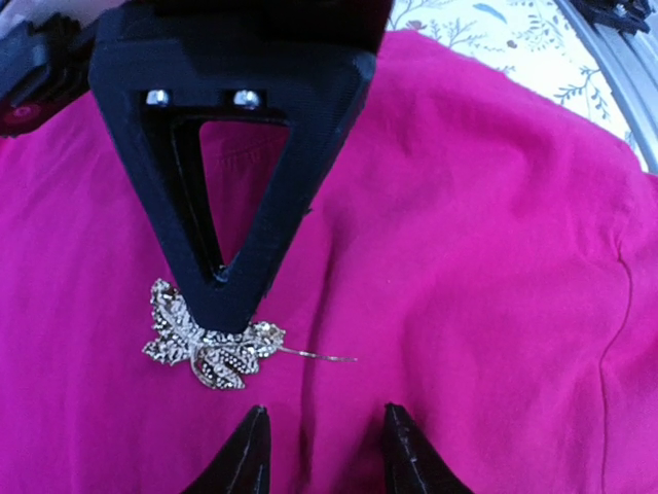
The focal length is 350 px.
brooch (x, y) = 207,345
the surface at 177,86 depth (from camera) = 6.2 centimetres.
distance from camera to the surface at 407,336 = 10.2 centimetres.
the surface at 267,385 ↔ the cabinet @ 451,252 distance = No cabinet in view.
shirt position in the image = 463,205
